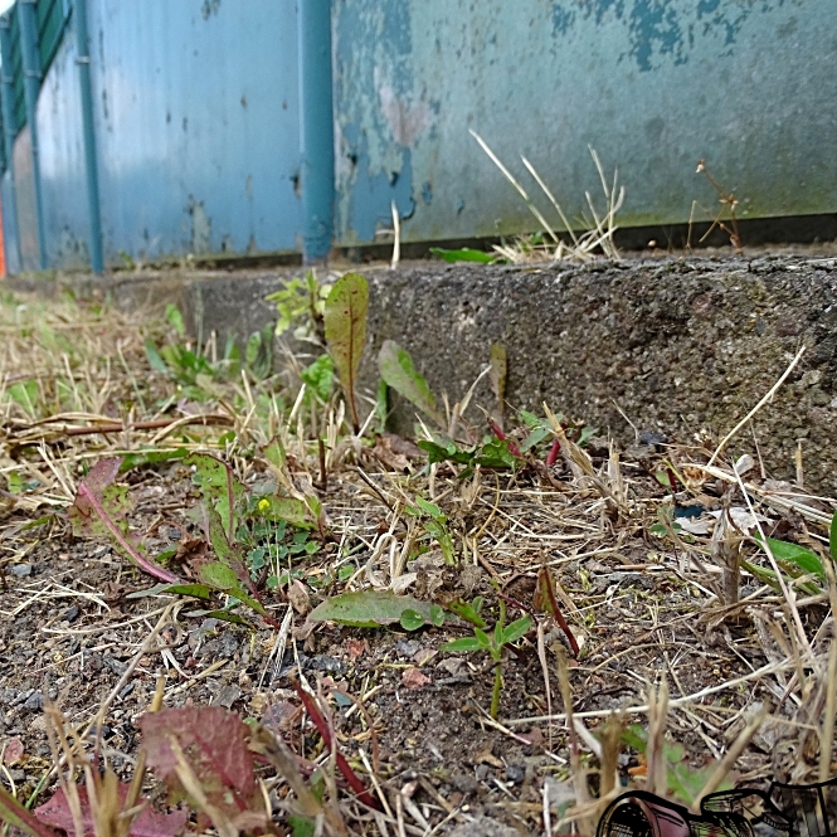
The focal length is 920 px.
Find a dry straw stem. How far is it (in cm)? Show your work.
Pixel: (577, 242)
Edges: (470, 132), (617, 247)
Apparent size = √((617 - 470)² + (247 - 132)²) = 187 px
Physical size ≈ 11.3 cm
Distance = focal length × physical size / apparent size = 920 × 11.3 / 187 = 55.6 cm
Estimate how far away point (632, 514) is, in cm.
41.6
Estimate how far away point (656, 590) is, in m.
0.371
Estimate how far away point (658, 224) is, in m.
0.529
